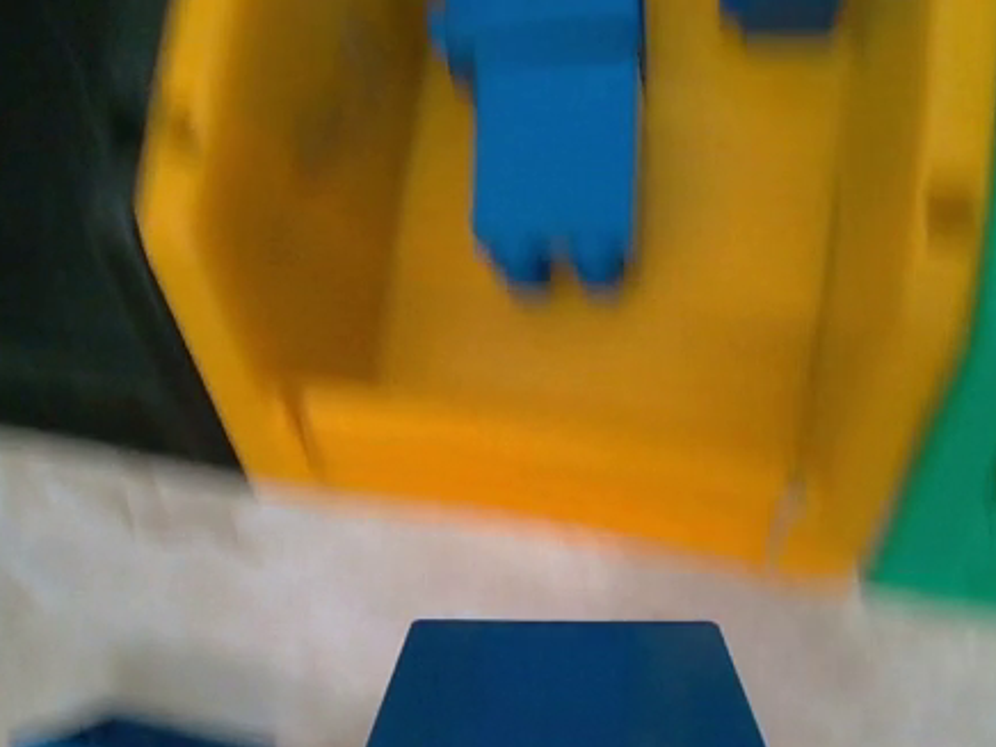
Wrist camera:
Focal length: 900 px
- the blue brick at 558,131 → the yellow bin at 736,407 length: 6.9 centimetres
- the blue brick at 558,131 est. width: 3.1 centimetres
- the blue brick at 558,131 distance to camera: 17.2 centimetres
